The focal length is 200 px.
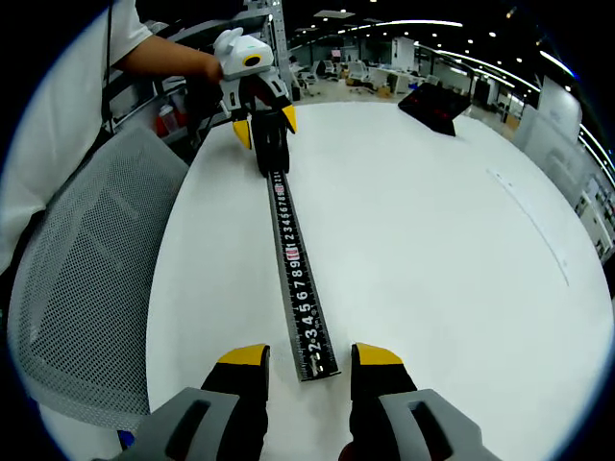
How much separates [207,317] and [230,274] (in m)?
0.05

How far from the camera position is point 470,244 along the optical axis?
179 mm

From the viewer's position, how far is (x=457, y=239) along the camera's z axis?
0.18 meters

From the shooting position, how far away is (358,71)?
327.4 centimetres

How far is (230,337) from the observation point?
0.15 metres

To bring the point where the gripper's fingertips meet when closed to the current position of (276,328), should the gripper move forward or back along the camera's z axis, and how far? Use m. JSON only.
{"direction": "forward", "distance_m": 0.024}

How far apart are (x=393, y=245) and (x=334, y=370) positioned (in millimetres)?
127

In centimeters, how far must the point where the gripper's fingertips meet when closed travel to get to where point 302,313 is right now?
2.4

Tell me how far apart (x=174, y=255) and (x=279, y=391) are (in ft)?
0.61

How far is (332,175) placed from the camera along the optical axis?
260mm

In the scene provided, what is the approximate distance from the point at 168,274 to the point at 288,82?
3.629 ft

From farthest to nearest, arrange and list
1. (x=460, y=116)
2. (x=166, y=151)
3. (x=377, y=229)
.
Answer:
(x=460, y=116), (x=166, y=151), (x=377, y=229)

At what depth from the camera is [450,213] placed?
8.16 inches

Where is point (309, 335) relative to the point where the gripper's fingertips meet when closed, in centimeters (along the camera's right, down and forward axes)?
(-0.4, 0.3, 0.7)

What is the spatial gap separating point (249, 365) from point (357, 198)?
0.20 metres

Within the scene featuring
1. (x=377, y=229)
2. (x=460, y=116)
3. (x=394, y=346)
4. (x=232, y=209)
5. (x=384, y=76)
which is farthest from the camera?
(x=384, y=76)

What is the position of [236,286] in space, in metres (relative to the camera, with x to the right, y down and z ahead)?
(-0.067, 0.039, 0.174)

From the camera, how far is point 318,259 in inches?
7.29

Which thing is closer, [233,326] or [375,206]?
[233,326]

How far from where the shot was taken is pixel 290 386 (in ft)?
0.40

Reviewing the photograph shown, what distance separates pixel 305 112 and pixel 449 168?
374mm

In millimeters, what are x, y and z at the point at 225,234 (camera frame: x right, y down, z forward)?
(-94, -10, 211)

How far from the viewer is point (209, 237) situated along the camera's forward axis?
0.693ft

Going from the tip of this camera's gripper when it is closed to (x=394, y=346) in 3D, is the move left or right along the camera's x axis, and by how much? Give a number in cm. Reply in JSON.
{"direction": "right", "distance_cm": 6.1}

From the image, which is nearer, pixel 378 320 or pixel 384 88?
pixel 378 320

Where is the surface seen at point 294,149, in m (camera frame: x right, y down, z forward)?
(-0.027, -0.159, 0.316)

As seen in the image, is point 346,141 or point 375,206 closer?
point 375,206
